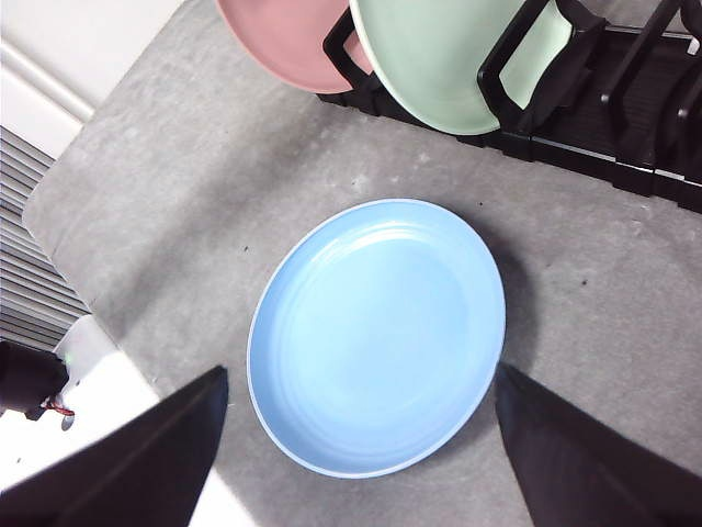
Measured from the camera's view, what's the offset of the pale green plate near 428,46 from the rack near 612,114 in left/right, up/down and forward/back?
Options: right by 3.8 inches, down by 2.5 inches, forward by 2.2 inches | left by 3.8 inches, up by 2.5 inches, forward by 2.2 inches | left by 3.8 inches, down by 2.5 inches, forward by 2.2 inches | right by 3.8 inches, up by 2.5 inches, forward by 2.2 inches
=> left by 3.8 inches, up by 2.5 inches, forward by 2.2 inches
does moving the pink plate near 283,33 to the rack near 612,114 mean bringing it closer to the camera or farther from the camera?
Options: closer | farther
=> closer
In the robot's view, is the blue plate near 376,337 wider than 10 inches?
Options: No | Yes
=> No
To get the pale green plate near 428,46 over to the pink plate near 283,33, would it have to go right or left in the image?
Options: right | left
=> left
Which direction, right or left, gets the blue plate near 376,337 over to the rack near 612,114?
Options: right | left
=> right
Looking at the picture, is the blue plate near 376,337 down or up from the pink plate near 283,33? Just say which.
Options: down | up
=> down
